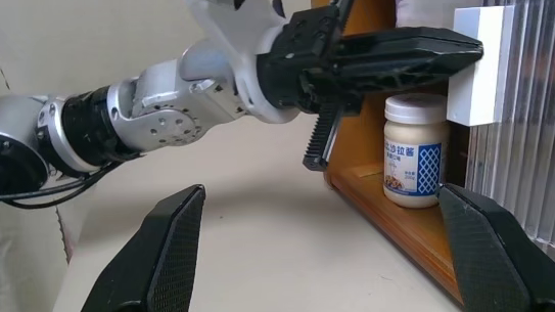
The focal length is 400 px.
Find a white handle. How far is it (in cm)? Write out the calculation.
Pixel: (478, 63)
Edges: (475, 124), (485, 6)
Size in pixels = sqrt((485 - 475)**2 + (124 - 6)**2) = 118 px
True size ~ 5.4 cm
Distance from the camera = focal length * true size / size in pixels = 400 * 5.4 / 118 = 18.3 cm
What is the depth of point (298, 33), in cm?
21.8
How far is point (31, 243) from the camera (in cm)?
97.3
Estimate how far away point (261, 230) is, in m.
0.377
